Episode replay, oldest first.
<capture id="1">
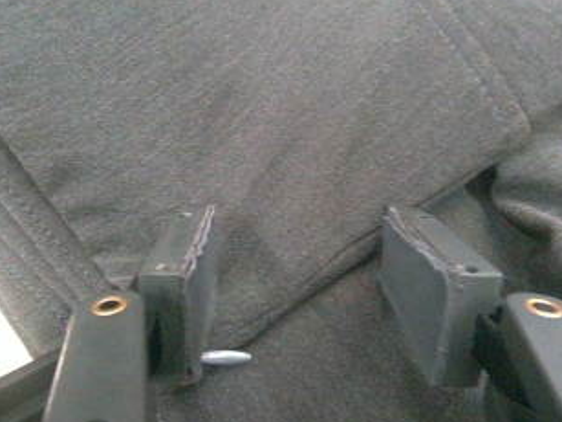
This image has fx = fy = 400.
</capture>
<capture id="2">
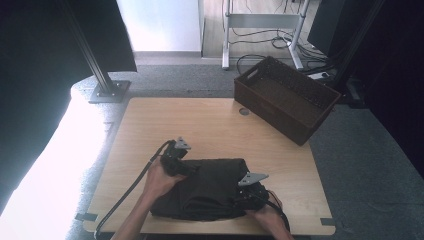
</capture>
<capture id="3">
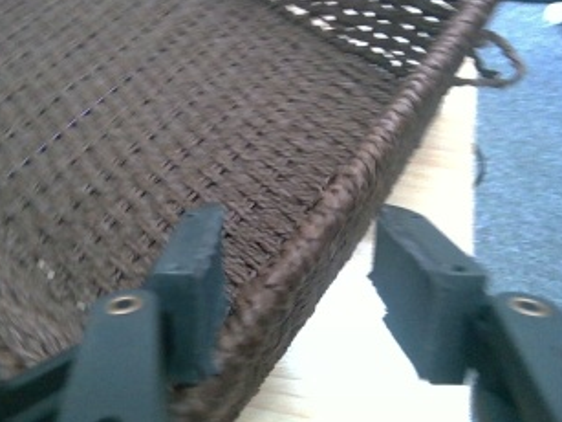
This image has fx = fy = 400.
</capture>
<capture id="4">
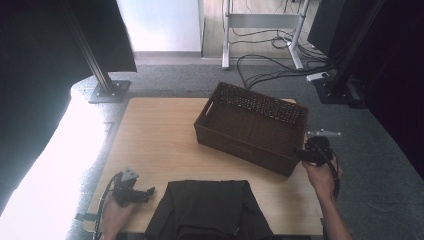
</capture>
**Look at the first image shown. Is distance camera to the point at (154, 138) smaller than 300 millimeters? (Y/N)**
Y

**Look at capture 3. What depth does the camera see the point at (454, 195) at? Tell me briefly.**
Maybe 238 millimeters.

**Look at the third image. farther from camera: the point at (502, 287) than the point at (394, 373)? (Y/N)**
Y

